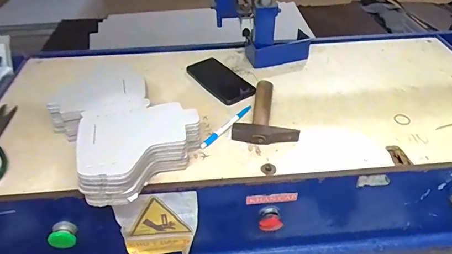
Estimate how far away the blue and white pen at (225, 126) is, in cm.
61.7
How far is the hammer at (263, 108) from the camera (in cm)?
63.6
